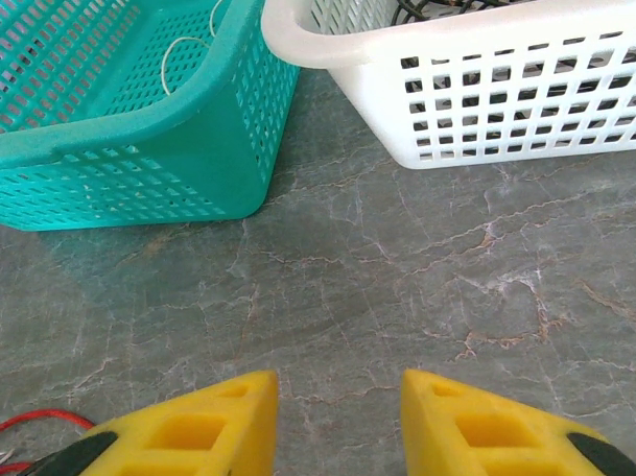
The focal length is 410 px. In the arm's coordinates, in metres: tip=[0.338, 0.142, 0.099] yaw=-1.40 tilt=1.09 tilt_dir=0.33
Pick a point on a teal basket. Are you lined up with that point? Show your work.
Teal basket: at (178, 148)
Spot straight below the gripper: (400, 443)
Gap right in the picture ≈ -0.070 m
Gap up in the picture ≈ 0.102 m
Picture right, in the arm's axes = (cos(yaw), sin(yaw)) = (cos(-1.40), sin(-1.40)) = (0.170, -0.985)
Picture up, in the arm's axes = (-sin(yaw), cos(yaw)) = (0.985, 0.170)
Move = gap right × picture right + gap up × picture up = -0.070 × (0.170, -0.985) + 0.102 × (0.985, 0.170) = (0.089, 0.086) m
Goal = tip + move = (0.338, 0.142) + (0.089, 0.086) = (0.427, 0.228) m
Distance to move = √(0.089² + 0.086²) = 0.124 m
Lined up (within 0.02 m)? 0.124 ≥ 0.02, so no
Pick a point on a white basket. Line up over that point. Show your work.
White basket: at (476, 88)
Spot straight below the gripper: (400, 443)
Gap right in the picture ≈ 0.050 m
Gap up in the picture ≈ 0.108 m
Picture right, in the arm's axes = (cos(yaw), sin(yaw)) = (cos(-1.40), sin(-1.40)) = (0.170, -0.985)
Picture up, in the arm's axes = (-sin(yaw), cos(yaw)) = (0.985, 0.170)
Move = gap right × picture right + gap up × picture up = 0.050 × (0.170, -0.985) + 0.108 × (0.985, 0.170) = (0.115, -0.031) m
Goal = tip + move = (0.338, 0.142) + (0.115, -0.031) = (0.453, 0.111) m
Distance to move = √(0.115² + (-0.031)²) = 0.119 m
Lined up before the move (within 0.02 m)? 0.119 ≥ 0.02, so no
